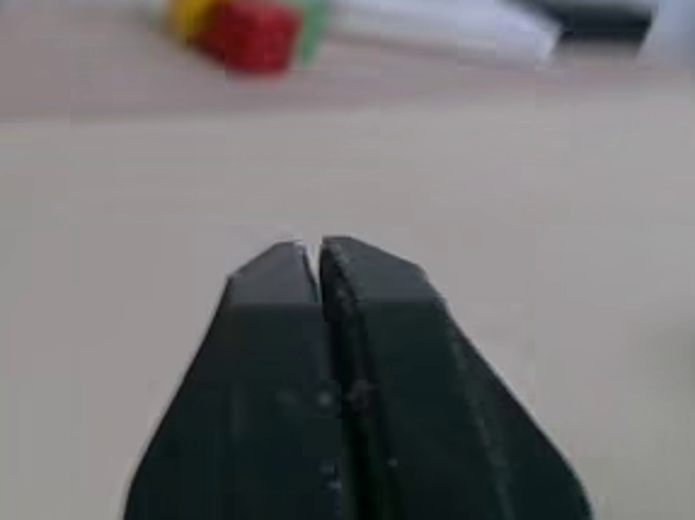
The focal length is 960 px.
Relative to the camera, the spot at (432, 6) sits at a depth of 72.6 centimeters.
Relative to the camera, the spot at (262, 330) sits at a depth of 7.7 centimeters.
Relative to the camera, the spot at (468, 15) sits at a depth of 73.2 centimeters.
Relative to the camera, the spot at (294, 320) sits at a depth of 7.8 centimeters.
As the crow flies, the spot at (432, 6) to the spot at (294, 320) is 68.1 centimeters.
